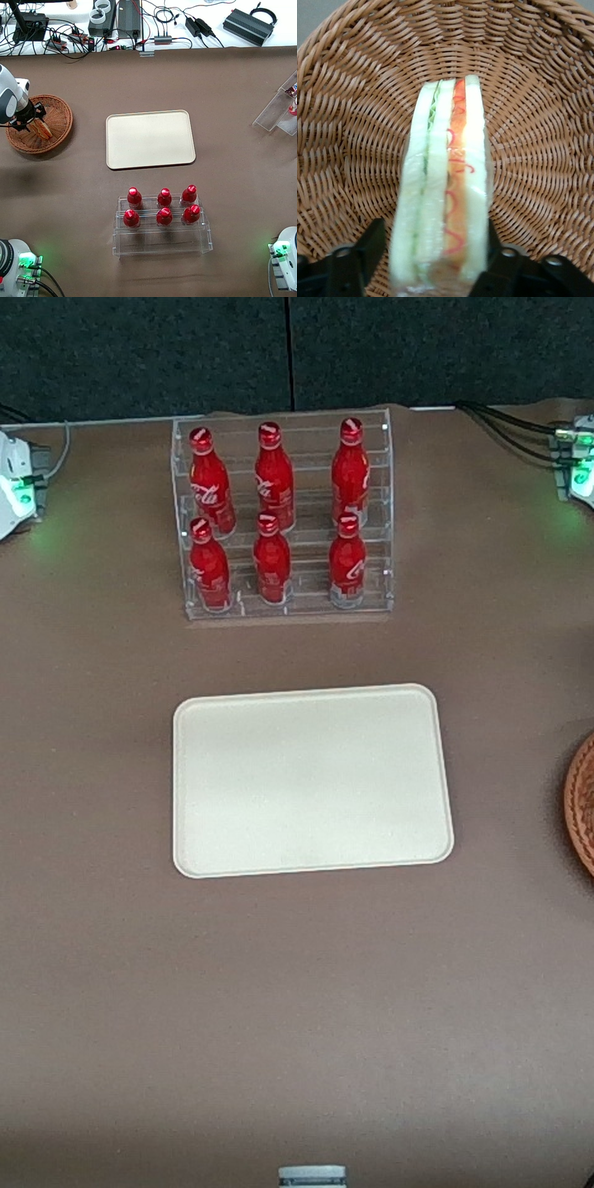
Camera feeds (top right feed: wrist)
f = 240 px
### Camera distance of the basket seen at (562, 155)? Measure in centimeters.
approx. 21.7 cm

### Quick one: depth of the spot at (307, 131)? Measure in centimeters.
approx. 20.0 cm

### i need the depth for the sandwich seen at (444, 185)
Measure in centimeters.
approx. 13.4 cm

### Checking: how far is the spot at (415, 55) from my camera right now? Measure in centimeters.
approx. 21.5 cm

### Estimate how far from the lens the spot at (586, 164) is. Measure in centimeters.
approx. 21.0 cm

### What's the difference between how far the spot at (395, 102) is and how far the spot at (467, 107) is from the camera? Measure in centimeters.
approx. 5.6 cm

